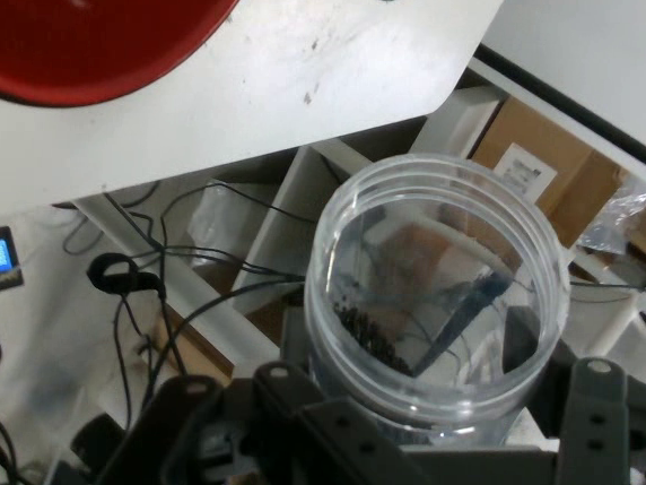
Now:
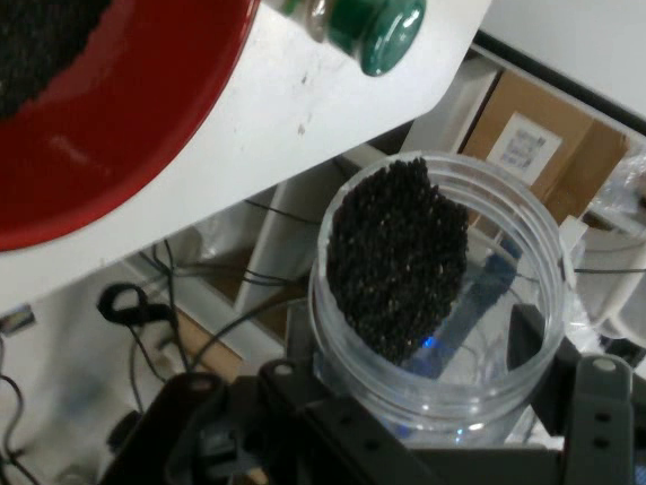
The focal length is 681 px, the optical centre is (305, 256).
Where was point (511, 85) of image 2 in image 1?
[511, 115]
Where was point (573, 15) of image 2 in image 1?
[576, 46]
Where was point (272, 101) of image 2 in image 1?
[284, 59]
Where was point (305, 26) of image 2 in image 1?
out of view
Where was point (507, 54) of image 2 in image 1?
[511, 73]
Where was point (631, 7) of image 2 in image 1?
[633, 43]
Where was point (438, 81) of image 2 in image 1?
[443, 83]
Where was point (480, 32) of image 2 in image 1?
[486, 49]
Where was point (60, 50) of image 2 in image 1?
out of view
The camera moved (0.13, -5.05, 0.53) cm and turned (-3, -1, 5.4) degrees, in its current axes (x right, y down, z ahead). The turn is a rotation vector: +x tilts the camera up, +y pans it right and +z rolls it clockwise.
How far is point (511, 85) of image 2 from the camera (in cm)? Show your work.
In image 1: (511, 115)
Lens distortion: small
With the camera's turn undone = (511, 115) rotated by (3, 1, -5.4) degrees = (511, 57)
Parallax in y = 57 - 85 = -28 px
Pixels from centre = 57 - 256 = -199 px
Depth = (focal length · move down - pixels from centre · move ahead) / parallax = (681 · (-5.05) - (-199) · 0.53) / (-28) = (-3439.05 - (-105.47)) / (-28) = -3333.58 / (-28) = 119.1 cm
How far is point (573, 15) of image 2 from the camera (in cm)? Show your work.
In image 1: (576, 46)
Lens distortion: small
With the camera's turn undone = (576, 46) rotated by (3, 1, -5.4) degrees = (572, -21)
Parallax in y = -21 - 15 = -36 px
Pixels from centre = -21 - 256 = -277 px
Depth = (focal length · move down - pixels from centre · move ahead) / parallax = (681 · (-5.05) - (-277) · 0.53) / (-36) = (-3439.05 - (-146.81)) / (-36) = -3292.24 / (-36) = 91.5 cm
